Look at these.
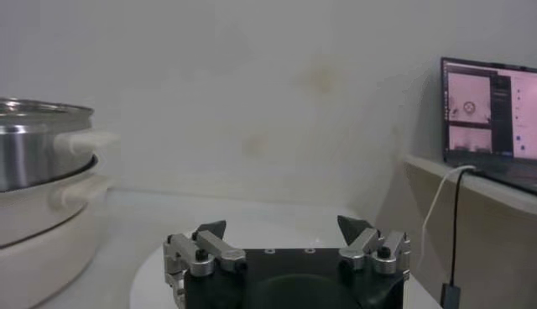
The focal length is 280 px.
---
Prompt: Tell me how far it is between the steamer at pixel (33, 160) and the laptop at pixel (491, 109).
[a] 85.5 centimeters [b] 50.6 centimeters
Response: a

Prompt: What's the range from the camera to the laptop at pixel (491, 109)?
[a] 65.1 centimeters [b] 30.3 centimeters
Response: a

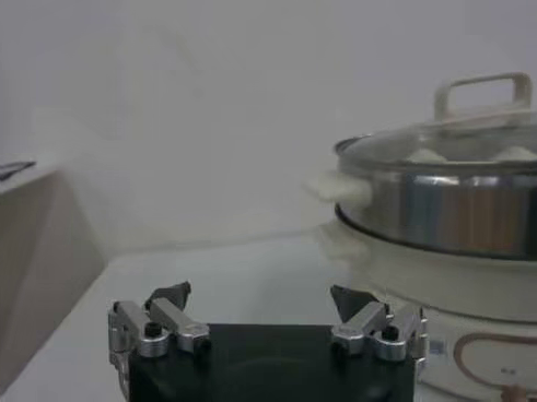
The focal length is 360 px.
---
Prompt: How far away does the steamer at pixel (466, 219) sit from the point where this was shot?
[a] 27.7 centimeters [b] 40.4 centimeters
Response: a

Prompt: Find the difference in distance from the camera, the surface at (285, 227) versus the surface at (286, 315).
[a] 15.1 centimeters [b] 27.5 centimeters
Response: b

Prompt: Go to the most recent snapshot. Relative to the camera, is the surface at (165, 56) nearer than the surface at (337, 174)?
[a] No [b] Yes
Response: a

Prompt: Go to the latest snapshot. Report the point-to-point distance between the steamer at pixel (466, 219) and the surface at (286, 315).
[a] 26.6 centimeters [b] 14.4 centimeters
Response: a

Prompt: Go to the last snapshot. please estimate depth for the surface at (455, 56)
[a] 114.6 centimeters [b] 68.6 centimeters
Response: b

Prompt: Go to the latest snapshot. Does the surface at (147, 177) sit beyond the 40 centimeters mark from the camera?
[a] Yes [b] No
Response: a

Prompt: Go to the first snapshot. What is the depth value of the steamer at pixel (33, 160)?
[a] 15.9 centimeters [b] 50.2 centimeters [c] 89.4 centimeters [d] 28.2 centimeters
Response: d

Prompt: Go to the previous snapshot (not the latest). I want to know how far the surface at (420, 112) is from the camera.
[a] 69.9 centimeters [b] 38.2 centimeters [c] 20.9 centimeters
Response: a

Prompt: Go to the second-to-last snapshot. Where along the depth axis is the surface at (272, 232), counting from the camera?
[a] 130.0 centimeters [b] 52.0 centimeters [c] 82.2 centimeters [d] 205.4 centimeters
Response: b

